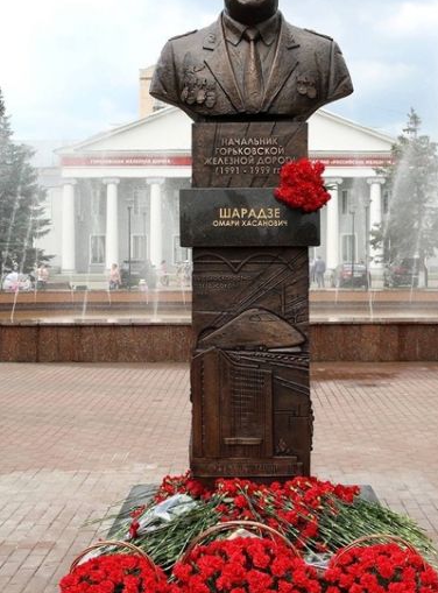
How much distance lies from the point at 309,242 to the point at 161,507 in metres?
1.59

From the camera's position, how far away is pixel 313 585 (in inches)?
142

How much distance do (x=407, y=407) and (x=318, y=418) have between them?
1.20 meters

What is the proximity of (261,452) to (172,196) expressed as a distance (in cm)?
4729

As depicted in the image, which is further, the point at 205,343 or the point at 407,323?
the point at 407,323

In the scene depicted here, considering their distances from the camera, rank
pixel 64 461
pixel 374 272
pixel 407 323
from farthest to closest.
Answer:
1. pixel 374 272
2. pixel 407 323
3. pixel 64 461

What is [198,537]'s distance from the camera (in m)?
3.79

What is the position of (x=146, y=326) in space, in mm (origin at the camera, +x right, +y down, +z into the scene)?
(-1104, 459, 13074)

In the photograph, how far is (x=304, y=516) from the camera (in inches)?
164

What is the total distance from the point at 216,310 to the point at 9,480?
2723 millimetres

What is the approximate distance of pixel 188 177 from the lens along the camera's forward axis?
50.8 metres

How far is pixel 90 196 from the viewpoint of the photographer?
53.7 metres

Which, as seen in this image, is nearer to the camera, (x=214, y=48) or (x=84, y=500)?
(x=214, y=48)

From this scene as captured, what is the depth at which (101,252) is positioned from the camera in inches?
2110

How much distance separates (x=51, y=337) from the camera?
13.1 meters

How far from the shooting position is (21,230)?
3420 centimetres

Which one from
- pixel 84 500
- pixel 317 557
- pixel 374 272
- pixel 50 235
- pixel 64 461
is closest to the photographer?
pixel 317 557

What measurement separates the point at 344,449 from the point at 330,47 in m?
3.92

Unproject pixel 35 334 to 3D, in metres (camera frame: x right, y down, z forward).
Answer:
(-2.79, 0.58, 13.16)

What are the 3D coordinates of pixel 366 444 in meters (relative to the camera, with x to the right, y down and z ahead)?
(1.32, 1.33, 7.70)

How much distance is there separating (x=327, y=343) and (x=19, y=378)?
4537 mm

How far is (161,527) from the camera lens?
13.9ft
